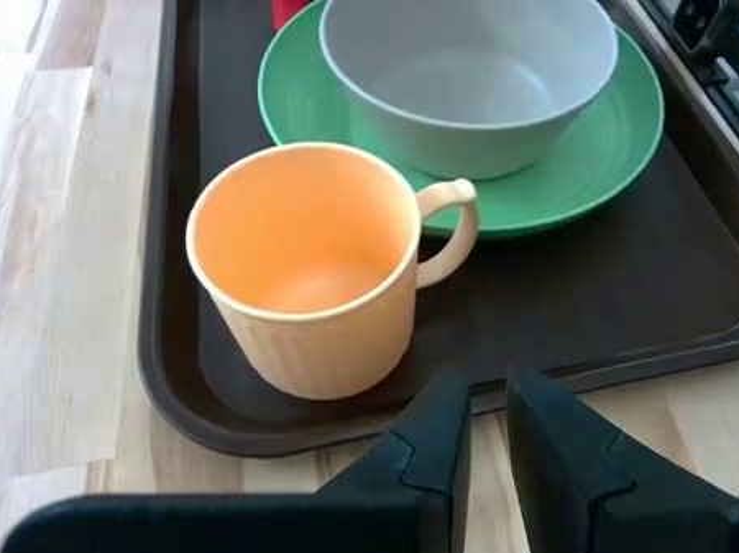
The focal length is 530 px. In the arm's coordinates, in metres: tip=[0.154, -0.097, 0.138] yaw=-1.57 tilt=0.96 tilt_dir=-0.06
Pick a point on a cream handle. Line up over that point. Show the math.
Cream handle: pixel (450, 194)
Where the gripper would land: (442, 536)
Offset right in the picture ≈ -0.004 m
Offset up in the picture ≈ 0.118 m
Picture right, in the arm's axes = (cos(yaw), sin(yaw)) = (cos(-1.57), sin(-1.57)) = (0.001, -1.000)
Picture up, in the arm's axes = (-sin(yaw), cos(yaw)) = (1.000, 0.001)
Move = offset right · picture right + offset up · picture up = -0.004 · (0.001, -1.000) + 0.118 · (1.000, 0.001) = (0.118, 0.004) m
New position = tip + move = (0.154, -0.097) + (0.118, 0.004) = (0.272, -0.093) m
Length of the move = √(0.118² + 0.004²) = 0.118 m
Already lined up (within 0.02 m)? 0.118 ≥ 0.02, so no
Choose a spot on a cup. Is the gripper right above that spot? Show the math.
Cup: pixel (307, 214)
Where the gripper would land: (442, 536)
Offset right in the picture ≈ -0.067 m
Offset up in the picture ≈ 0.121 m
Picture right, in the arm's axes = (cos(yaw), sin(yaw)) = (cos(-1.57), sin(-1.57)) = (0.001, -1.000)
Picture up, in the arm's axes = (-sin(yaw), cos(yaw)) = (1.000, 0.001)
Move = offset right · picture right + offset up · picture up = -0.067 · (0.001, -1.000) + 0.121 · (1.000, 0.001) = (0.121, 0.067) m
New position = tip + move = (0.154, -0.097) + (0.121, 0.067) = (0.275, -0.030) m
Length of the move = √(0.121² + 0.067²) = 0.138 m
Lined up (within 0.02 m)? 0.138 ≥ 0.02, so no
